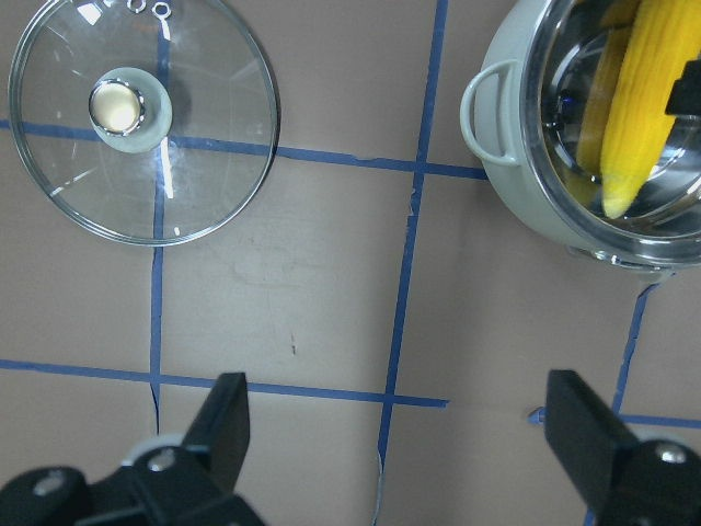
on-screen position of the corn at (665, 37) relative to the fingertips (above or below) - Above
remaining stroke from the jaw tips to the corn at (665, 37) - 265 mm
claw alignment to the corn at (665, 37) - 212 mm to the right / 156 mm up
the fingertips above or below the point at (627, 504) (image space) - Above
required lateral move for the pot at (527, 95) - Right
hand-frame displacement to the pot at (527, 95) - 96 mm to the right / 109 mm up / 213 mm forward
